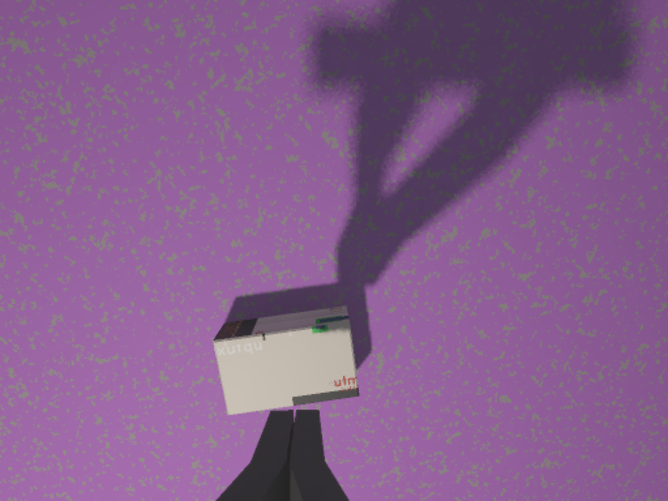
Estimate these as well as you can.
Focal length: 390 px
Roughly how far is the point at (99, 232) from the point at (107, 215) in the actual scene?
0.009 meters

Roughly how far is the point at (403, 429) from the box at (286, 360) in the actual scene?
0.086 meters

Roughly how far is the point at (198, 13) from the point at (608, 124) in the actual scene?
0.201 meters

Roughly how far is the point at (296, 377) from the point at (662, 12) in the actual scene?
0.242 meters

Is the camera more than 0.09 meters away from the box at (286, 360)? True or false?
True

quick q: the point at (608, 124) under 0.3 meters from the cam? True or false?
True

